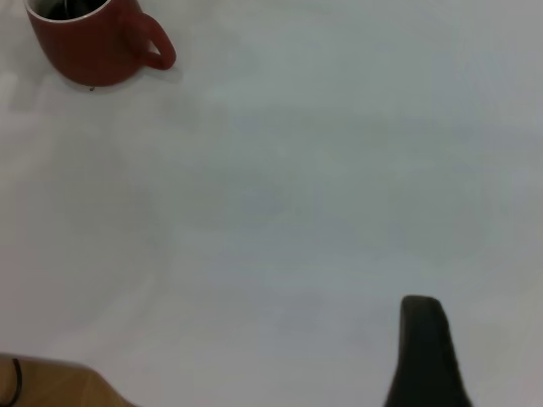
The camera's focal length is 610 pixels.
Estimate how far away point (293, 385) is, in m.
0.44
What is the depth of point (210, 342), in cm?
45.9
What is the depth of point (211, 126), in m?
0.55
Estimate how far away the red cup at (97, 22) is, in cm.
54.1
